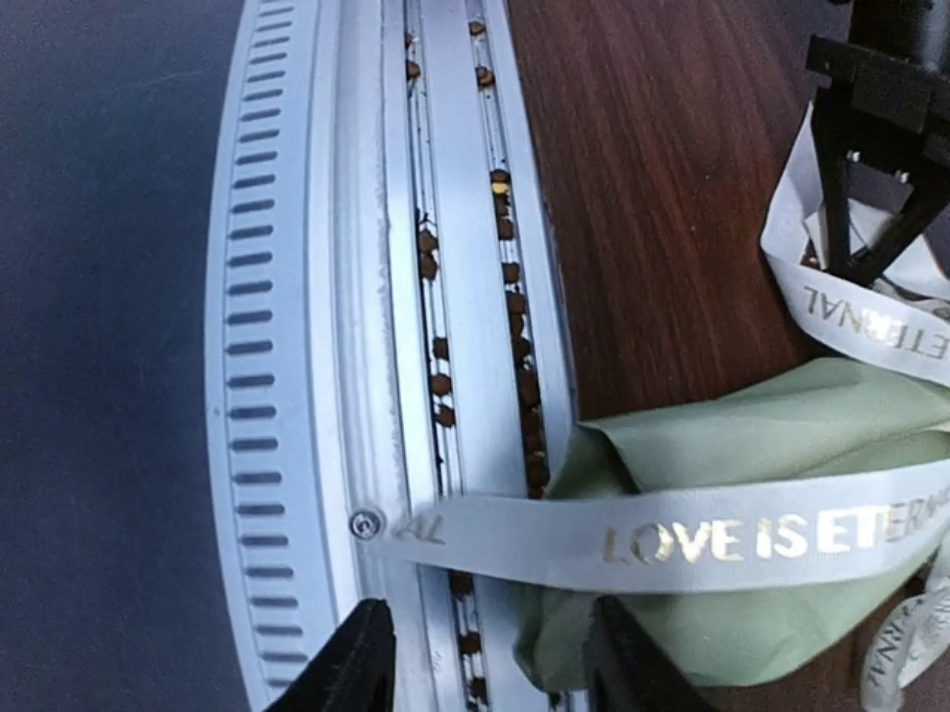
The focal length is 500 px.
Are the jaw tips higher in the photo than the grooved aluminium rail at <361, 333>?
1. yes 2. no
2. no
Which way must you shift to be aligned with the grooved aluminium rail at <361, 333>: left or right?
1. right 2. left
2. left
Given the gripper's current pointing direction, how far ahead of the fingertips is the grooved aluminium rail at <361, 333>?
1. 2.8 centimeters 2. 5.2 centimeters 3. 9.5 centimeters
3. 9.5 centimeters
